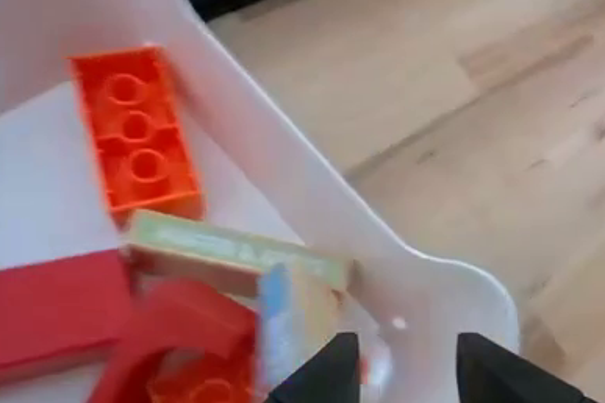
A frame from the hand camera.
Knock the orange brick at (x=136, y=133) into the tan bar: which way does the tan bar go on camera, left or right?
Right.
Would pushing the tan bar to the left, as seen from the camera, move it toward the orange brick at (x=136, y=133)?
Yes.
